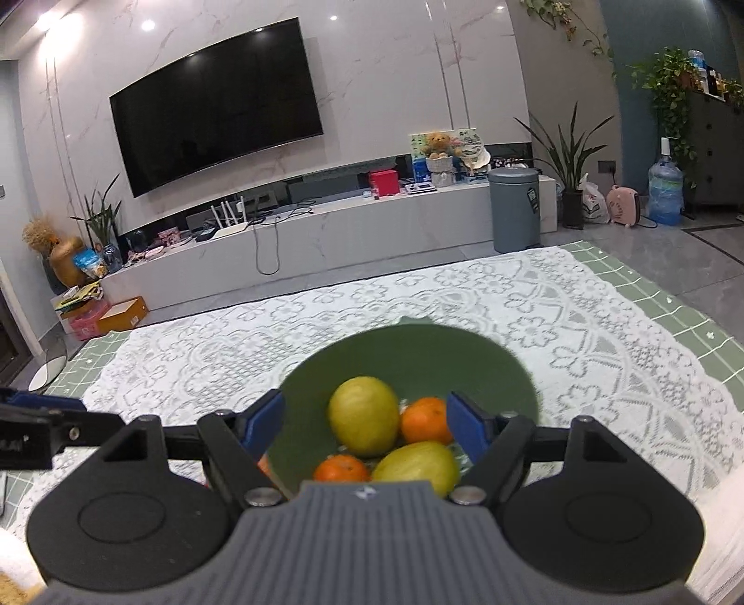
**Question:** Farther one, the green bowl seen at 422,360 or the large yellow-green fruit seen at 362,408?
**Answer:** the green bowl

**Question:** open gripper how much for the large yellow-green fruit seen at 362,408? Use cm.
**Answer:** around 5.8cm

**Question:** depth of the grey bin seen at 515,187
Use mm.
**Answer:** around 1396mm

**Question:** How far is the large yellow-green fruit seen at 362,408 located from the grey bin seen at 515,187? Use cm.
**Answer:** around 145.9cm

